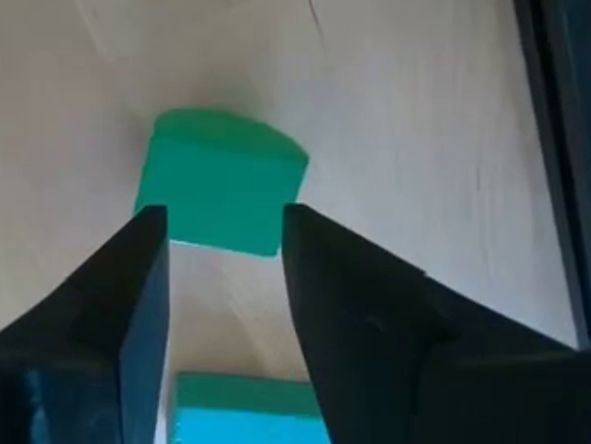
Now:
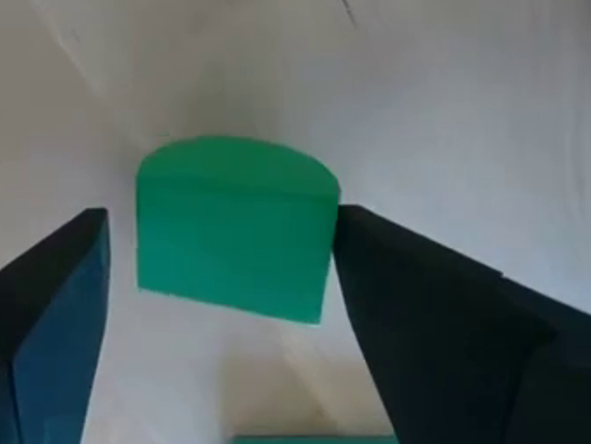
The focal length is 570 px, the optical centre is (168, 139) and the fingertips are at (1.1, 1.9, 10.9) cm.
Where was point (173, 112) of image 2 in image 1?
[170, 86]
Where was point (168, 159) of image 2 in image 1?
[172, 125]
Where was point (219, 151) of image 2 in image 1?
[211, 121]
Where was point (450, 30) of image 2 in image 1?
[390, 41]
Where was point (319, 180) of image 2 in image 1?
[289, 151]
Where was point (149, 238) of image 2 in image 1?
[151, 188]
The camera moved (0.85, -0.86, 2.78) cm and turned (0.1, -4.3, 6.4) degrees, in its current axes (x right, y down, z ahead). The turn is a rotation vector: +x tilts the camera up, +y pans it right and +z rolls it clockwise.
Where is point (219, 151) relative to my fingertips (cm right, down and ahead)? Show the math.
Same point in image 1: (211, 121)
Lens distortion: small
Corrected for the turn = (211, 121) rotated by (-0.1, 4.3, -6.4) degrees = (252, 115)
Parallax in y = 115 - 151 = -36 px
Pixels from centre = 115 - 139 = -24 px
Depth = (focal length * move down - pixels from centre * move ahead) / parallax = (570 * (-0.86) - (-24) * 2.78) / (-36) = (-490.2 - (-66.72)) / (-36) = -423.48 / (-36) = 11.8 cm
Right of the camera = (x - centre x) * depth / focal length = (219 - 168) * 11.8 / 570 = 1.1 cm
Down from the camera = (y - centre y) * depth / focal length = (151 - 139) * 11.8 / 570 = 0.2 cm
From the fingertips = (right, down, depth) - fingertips = (1.1, 0.2, 11.8) - (1.1, 1.9, 10.9) = (0.0, -1.7, 0.9) cm
Between the fingers? maybe
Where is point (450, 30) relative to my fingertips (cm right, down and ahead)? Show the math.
Same point in image 1: (390, 41)
Lens distortion: small
Corrected for the turn = (390, 41) rotated by (-0.1, 4.3, -6.4) degrees = (428, 12)
Parallax in x = 428 - 450 = -22 px
Pixels from centre = 428 - 168 = 260 px
Depth = (focal length * move right - pixels from centre * move ahead) / parallax = (570 * 0.85 - 260 * 2.78) / (-22) = (484.5 - 722.8) / (-22) = -238.3 / (-22) = 10.8 cm
Right of the camera = (x - centre x) * depth / focal length = (450 - 168) * 10.8 / 570 = 5.3 cm
Down from the camera = (y - centre y) * depth / focal length = (30 - 139) * 10.8 / 570 = -2.1 cm
From the fingertips = (right, down, depth) - fingertips = (5.3, -2.1, 10.8) - (1.1, 1.9, 10.9) = (4.2, -4.0, -0.1) cm
Between the fingers? no
